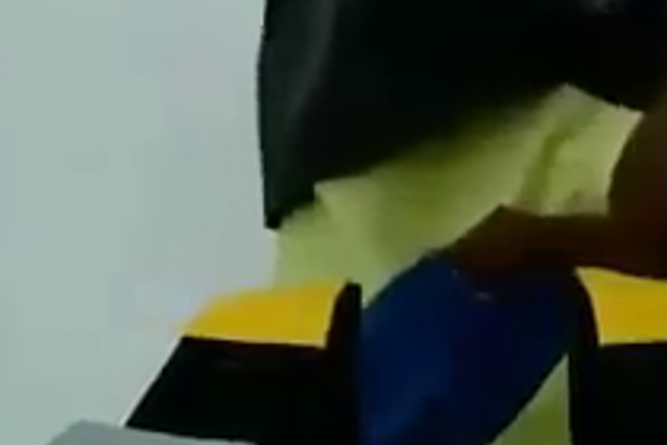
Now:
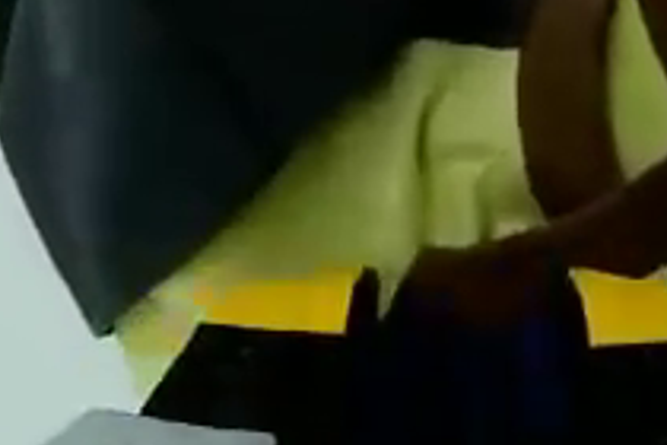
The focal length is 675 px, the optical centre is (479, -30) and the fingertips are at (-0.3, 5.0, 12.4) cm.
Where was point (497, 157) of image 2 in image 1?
[593, 180]
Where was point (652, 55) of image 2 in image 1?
out of view
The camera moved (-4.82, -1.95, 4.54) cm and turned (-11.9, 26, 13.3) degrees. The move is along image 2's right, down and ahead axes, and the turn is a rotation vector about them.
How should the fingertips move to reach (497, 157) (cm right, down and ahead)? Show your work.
Same point in image 1: (593, 180)
Lens distortion: small
Without the rotation = (593, 180) rotated by (11.9, -26, -13.3) degrees = (312, 39)
Disparity in x = 312 - 497 = -185 px
Pixels from centre = 312 - 479 = -167 px
Depth = (focal length × move right - pixels from centre × move ahead) / disparity = (675 × (-4.82) - (-167) × 4.54) / (-185) = (-3253.5 - (-758.18)) / (-185) = -2495.32 / (-185) = 13.5 cm
Right of the camera = (x - centre x) × depth / focal length = (497 - 479) × 13.5 / 675 = 0.4 cm
Down from the camera = (y - centre y) × depth / focal length = (157 - (-30)) × 13.5 / 675 = 3.7 cm
Offset = (right, down, depth) - fingertips = (0.4, 3.7, 13.5) - (-0.3, 5.0, 12.4) = (0.7, -1.3, 1.1) cm
Between the fingers? maybe
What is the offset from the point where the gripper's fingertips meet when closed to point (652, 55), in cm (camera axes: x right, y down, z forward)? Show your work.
Same point in image 1: out of view, so can't triangulate
Estimated depth ≈ 15.6 cm
Right of the camera = (x - centre x) × depth / focal length = (652 - 479) × 15.6 / 675 = 4.0 cm
Down from the camera = (y - centre y) × depth / focal length = (55 - (-30)) × 15.6 / 675 = 2.0 cm
Offset = (right, down, depth) - fingertips = (4.0, 2.0, 15.6) - (-0.3, 5.0, 12.4) = (4.3, -3.0, 3.2) cm
Between the fingers? no
